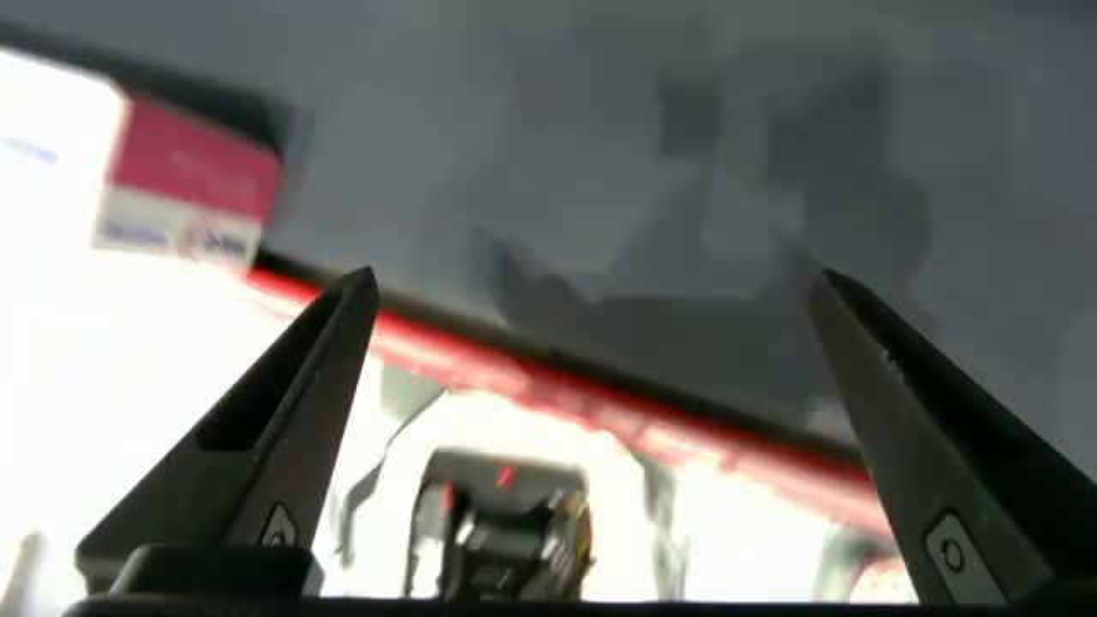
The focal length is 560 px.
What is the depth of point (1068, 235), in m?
0.154
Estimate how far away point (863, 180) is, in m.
0.163
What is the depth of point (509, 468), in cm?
19.2
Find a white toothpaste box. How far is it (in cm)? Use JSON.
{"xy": [177, 180], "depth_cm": 15.4}
